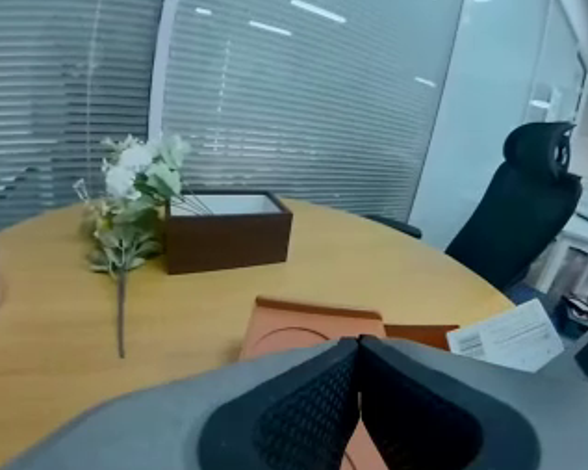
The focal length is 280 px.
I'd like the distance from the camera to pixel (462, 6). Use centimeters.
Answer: Depth: 84.9 centimeters.
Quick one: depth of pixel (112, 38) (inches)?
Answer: It's about 21.1 inches away.
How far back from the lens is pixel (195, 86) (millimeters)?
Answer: It's roughly 672 millimeters from the lens.
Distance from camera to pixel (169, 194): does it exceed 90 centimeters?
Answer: Nope.
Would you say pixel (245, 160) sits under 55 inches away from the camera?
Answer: Yep.
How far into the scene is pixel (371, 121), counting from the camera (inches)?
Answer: Looks like 37.5 inches.
